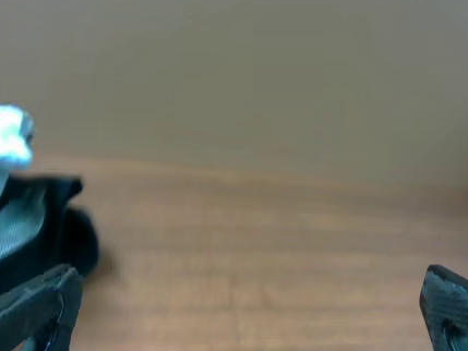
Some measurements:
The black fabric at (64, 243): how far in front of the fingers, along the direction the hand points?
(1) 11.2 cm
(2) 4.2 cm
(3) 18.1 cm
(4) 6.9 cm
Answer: (3) 18.1 cm
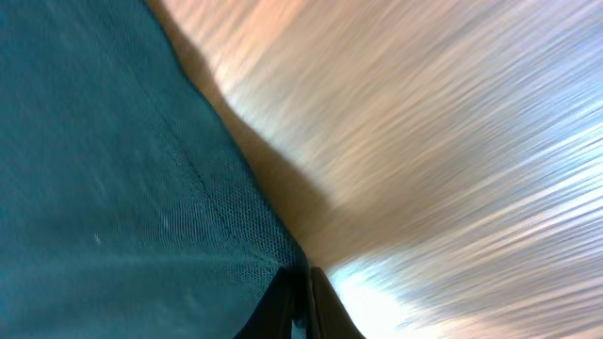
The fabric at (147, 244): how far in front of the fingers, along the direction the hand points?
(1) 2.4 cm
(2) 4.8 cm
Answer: (1) 2.4 cm
